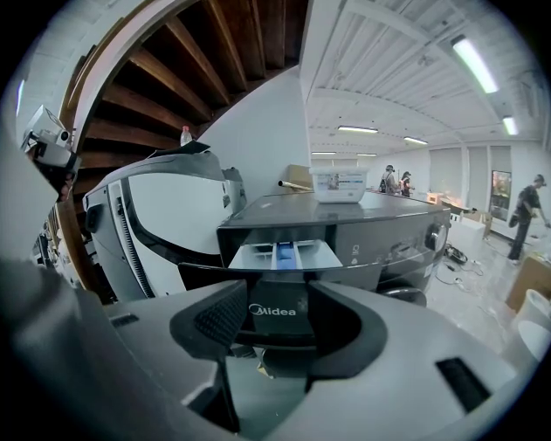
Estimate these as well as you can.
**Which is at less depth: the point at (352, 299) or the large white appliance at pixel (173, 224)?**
the point at (352, 299)

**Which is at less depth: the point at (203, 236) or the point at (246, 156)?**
the point at (203, 236)

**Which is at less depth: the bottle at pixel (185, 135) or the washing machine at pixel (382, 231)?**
the washing machine

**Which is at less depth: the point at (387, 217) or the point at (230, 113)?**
the point at (387, 217)

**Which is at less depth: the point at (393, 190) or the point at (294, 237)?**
the point at (294, 237)

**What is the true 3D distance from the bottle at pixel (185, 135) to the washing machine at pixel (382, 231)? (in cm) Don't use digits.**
ninety-two centimetres

